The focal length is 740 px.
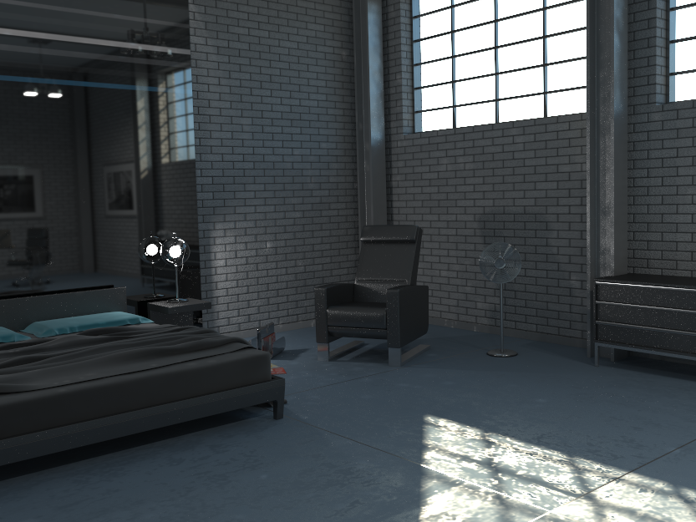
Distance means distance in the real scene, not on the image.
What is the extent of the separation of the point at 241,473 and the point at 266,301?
382 cm

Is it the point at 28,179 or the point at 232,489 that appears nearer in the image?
the point at 232,489

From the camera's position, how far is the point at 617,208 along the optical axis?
5.80m

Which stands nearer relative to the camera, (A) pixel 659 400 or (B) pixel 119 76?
(A) pixel 659 400

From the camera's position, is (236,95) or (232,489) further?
(236,95)

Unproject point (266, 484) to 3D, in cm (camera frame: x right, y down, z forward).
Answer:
(-39, 107, 355)

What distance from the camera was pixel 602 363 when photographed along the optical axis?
5822 mm

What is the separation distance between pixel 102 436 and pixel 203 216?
3395 millimetres

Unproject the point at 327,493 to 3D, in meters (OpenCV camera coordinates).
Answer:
(-0.09, 1.07, 3.43)

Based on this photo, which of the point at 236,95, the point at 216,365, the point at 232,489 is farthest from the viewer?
the point at 236,95

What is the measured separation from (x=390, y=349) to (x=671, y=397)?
208 cm

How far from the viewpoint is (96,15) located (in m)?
6.07

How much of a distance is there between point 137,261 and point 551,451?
13.0 ft

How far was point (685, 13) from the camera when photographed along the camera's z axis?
5.72 metres

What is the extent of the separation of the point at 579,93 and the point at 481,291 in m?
2.06

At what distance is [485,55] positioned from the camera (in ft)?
23.7

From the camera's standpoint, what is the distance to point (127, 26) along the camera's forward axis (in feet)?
20.5

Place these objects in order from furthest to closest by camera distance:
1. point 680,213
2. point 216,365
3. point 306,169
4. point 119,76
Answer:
point 306,169
point 119,76
point 680,213
point 216,365

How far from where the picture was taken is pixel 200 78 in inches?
271

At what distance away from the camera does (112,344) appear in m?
4.54

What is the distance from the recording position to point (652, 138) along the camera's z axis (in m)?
5.81

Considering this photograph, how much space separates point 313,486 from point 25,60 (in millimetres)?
4158

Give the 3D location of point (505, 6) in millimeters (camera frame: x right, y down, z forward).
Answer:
(1486, -2412, 7004)
